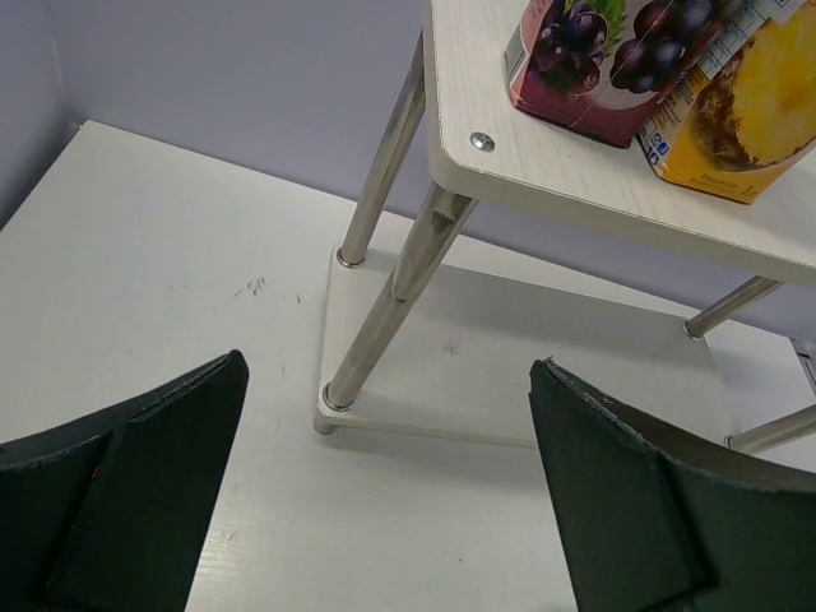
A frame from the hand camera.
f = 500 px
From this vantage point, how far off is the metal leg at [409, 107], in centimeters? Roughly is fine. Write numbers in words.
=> thirty-eight centimetres
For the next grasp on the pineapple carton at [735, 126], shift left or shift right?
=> right
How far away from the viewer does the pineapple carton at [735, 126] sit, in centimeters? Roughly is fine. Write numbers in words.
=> twenty-three centimetres
